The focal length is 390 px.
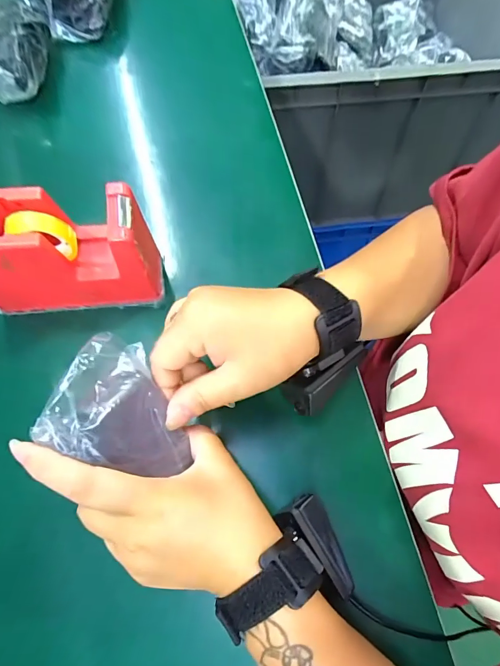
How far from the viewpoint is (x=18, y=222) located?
292mm

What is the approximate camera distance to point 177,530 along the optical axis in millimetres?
183

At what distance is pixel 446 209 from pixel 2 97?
408 millimetres

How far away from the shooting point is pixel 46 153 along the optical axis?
535 mm

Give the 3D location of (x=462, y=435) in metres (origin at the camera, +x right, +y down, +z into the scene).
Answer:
(0.133, 0.066, 0.220)

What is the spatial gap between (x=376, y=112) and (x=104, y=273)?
20.97 inches

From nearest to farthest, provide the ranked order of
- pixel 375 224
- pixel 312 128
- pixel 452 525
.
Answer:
pixel 452 525 < pixel 312 128 < pixel 375 224

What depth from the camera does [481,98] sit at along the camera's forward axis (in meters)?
0.650

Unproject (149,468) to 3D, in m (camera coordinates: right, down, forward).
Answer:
(-0.056, 0.080, 0.209)

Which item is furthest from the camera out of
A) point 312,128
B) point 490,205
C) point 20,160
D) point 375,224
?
point 375,224

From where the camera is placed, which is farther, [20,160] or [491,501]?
[20,160]

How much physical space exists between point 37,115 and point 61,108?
0.086ft

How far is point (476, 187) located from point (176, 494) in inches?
10.38

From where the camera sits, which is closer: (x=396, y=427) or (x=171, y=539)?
(x=171, y=539)

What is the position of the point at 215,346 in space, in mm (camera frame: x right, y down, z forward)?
(-18, 12, 219)

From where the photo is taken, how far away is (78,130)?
53.4 centimetres

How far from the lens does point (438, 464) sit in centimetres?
23.0

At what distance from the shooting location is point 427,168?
0.772 meters

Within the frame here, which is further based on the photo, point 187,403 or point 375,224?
point 375,224

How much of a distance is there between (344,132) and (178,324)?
0.587 meters

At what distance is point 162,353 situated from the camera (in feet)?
0.740

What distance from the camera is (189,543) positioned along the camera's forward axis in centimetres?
18.5

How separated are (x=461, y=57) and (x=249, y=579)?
85.9 cm
